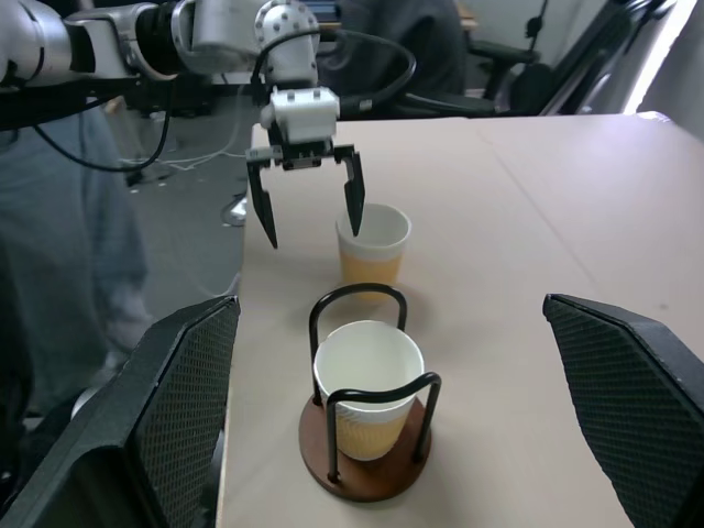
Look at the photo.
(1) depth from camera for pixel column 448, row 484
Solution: 12.5 inches
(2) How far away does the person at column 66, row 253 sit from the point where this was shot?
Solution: 31.3 inches
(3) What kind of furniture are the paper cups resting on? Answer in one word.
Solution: Table
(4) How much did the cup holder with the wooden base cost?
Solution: The photo doesn't show what the holder cost, so I can't tell.
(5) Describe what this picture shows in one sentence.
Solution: Two black gripper fingers frame a pale table with a paper cup in a round wooden holder with black metal loops, another paper cup behind it, and a white robot arm with a black two-fingered gripper reaching over the table.
